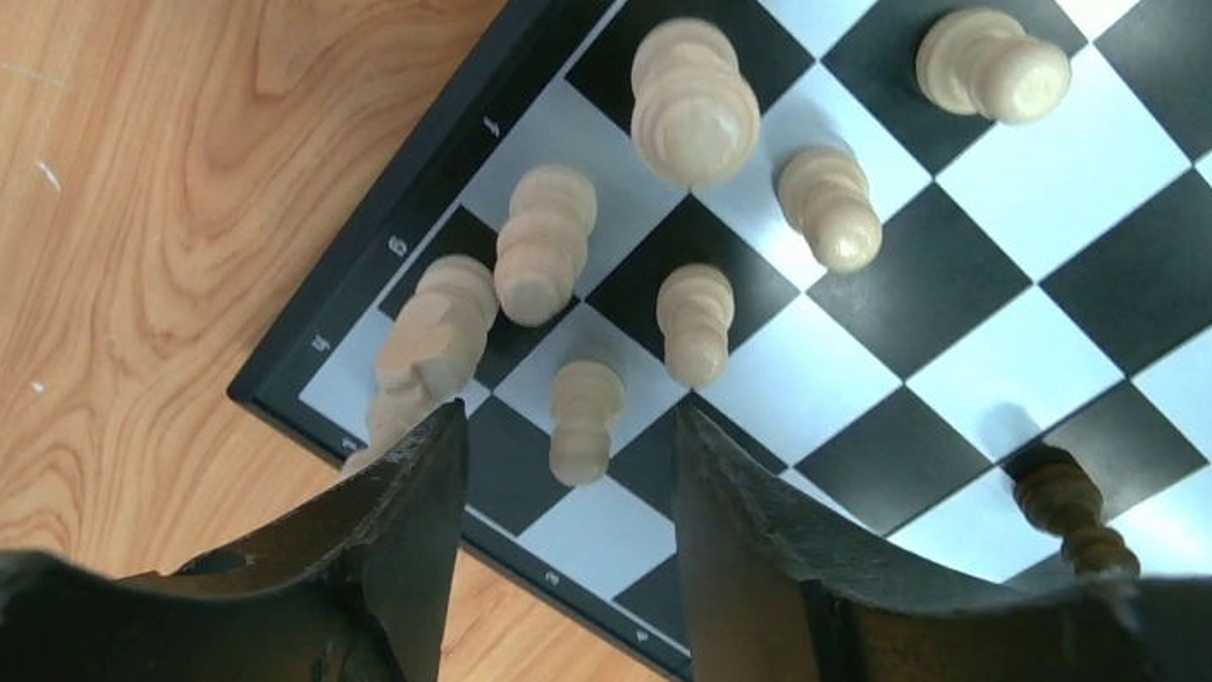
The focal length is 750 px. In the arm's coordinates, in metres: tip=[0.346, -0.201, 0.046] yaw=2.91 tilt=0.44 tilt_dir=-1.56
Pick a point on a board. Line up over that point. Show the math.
Board: at (1063, 316)
Spot straight below the gripper: (569, 419)
Error right in the image ≈ 0.097 m
Error up in the image ≈ 0.021 m
Image right, in the arm's axes = (cos(yaw), sin(yaw)) = (cos(2.91), sin(2.91)) = (-0.973, 0.230)
Image up, in the arm's axes = (-sin(yaw), cos(yaw)) = (-0.230, -0.973)
Move = error right * image right + error up * image up = 0.097 * (-0.973, 0.230) + 0.021 * (-0.230, -0.973) = (-0.099, 0.002) m
Target = tip + move = (0.346, -0.201) + (-0.099, 0.002) = (0.247, -0.199) m
Length of the move = sqrt((-0.099)^2 + 0.002^2) = 0.099 m
Already lined up (within 0.02 m)? 0.099 >= 0.02, so no
